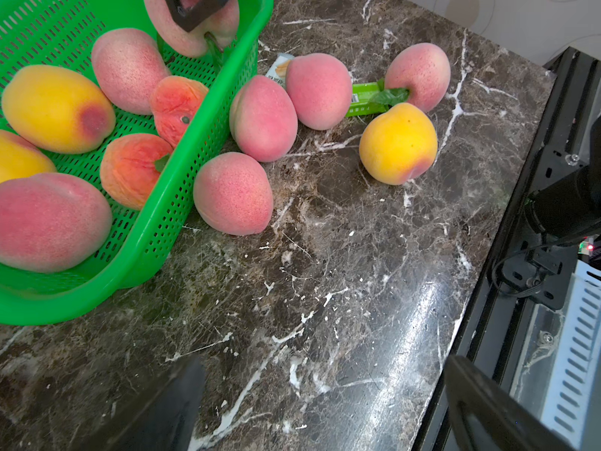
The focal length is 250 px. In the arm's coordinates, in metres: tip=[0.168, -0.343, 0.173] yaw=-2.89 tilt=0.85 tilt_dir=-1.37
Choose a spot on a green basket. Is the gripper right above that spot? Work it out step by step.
Green basket: pixel (32, 22)
Going straight down, the gripper lands at: (312, 345)
Offset right in the image ≈ -0.308 m
Offset up in the image ≈ 0.302 m
Image right, in the arm's axes = (cos(yaw), sin(yaw)) = (cos(-2.89), sin(-2.89)) = (-0.969, -0.249)
Image up, in the arm's axes = (-sin(yaw), cos(yaw)) = (0.249, -0.969)
Move = offset right · image right + offset up · image up = -0.308 · (-0.969, -0.249) + 0.302 · (0.249, -0.969) = (0.374, -0.216) m
Target = tip + move = (0.168, -0.343) + (0.374, -0.216) = (0.542, -0.559) m
Length of the move = √(0.374² + (-0.216)²) = 0.432 m
Lined up (within 0.02 m)? 0.432 ≥ 0.02, so no
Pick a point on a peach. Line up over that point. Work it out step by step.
Peach: pixel (42, 217)
Going straight down, the gripper lands at: (312, 345)
Offset right in the image ≈ -0.213 m
Offset up in the image ≈ 0.090 m
Image right, in the arm's axes = (cos(yaw), sin(yaw)) = (cos(-2.89), sin(-2.89)) = (-0.969, -0.249)
Image up, in the arm's axes = (-sin(yaw), cos(yaw)) = (0.249, -0.969)
Move = offset right · image right + offset up · image up = -0.213 · (-0.969, -0.249) + 0.090 · (0.249, -0.969) = (0.229, -0.034) m
Target = tip + move = (0.168, -0.343) + (0.229, -0.034) = (0.397, -0.377) m
Length of the move = √(0.229² + (-0.034)²) = 0.232 m
Lined up already (within 0.02 m)? 0.232 ≥ 0.02, so no
